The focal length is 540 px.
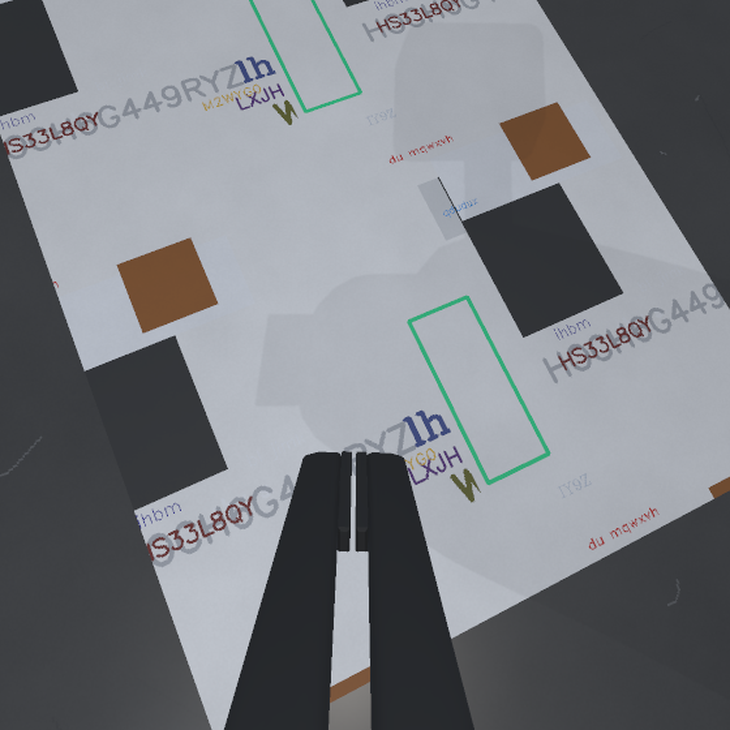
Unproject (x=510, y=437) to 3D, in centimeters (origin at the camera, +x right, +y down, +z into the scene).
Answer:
(4.7, 2.4, 17.5)

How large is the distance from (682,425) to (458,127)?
132 mm

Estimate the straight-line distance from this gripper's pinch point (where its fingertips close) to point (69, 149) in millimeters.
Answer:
161

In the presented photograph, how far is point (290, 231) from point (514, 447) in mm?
105

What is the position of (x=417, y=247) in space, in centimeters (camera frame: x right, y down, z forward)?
(1.9, -4.1, 18.9)

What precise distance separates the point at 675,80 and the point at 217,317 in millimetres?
201

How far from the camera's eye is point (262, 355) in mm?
176

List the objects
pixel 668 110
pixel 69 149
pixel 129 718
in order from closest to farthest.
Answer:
pixel 129 718 → pixel 69 149 → pixel 668 110

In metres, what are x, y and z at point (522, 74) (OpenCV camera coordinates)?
(0.061, -0.113, 0.209)

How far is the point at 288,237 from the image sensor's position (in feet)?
0.611

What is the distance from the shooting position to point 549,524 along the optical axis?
0.169 m

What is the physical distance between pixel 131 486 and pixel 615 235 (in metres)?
0.185

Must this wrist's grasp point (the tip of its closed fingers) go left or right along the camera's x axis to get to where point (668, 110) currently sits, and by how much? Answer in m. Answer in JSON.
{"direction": "right", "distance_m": 0.120}

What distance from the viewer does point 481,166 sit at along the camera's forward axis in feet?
0.649

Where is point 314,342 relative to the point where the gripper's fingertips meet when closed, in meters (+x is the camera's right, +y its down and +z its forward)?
(-0.014, -0.027, 0.071)

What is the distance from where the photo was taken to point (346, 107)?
0.200 m

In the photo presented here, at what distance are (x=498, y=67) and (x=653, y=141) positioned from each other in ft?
0.217

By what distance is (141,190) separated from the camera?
7.35 inches

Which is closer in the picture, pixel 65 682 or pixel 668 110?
pixel 65 682

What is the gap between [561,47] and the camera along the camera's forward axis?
0.213 m

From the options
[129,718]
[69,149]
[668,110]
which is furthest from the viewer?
[668,110]

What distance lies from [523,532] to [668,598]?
49 mm

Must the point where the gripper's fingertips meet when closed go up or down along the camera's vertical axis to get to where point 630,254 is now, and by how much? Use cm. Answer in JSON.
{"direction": "up", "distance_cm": 5.9}

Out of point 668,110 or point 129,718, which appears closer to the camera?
point 129,718

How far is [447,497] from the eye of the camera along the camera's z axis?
169 mm

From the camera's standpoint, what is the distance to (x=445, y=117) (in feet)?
0.662
